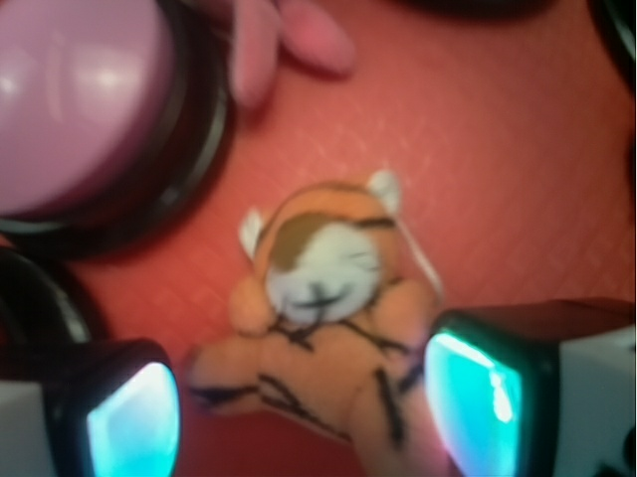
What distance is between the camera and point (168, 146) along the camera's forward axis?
0.07 m

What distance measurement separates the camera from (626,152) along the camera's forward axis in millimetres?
89

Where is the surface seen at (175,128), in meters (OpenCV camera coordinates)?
(-0.029, -0.026, 0.074)

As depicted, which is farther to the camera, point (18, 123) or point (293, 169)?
point (293, 169)

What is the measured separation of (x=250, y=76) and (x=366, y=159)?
38 millimetres

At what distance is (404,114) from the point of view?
94 millimetres

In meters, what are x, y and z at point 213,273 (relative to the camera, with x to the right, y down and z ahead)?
(-0.025, 0.009, 0.092)

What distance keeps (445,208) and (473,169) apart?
0.047 feet

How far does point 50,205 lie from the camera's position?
66 mm

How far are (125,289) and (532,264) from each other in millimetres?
114

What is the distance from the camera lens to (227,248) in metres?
0.09

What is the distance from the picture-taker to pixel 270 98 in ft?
0.32

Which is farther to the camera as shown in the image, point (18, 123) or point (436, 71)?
point (436, 71)

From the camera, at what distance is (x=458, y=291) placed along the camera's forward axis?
0.09 meters

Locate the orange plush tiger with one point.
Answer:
(324, 328)

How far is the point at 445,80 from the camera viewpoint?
3.72 inches

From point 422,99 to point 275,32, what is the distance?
0.150ft
